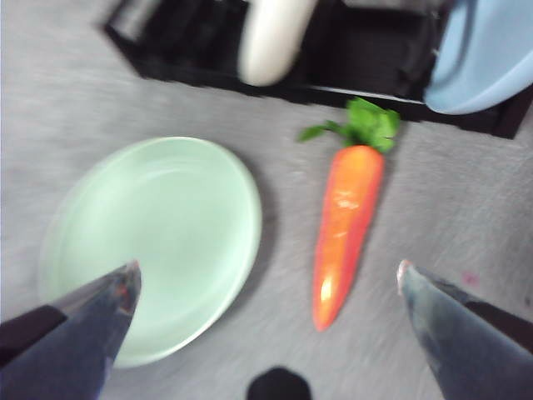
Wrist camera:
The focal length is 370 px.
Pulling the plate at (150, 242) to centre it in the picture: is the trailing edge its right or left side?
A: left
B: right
A
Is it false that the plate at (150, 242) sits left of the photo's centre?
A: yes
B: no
B
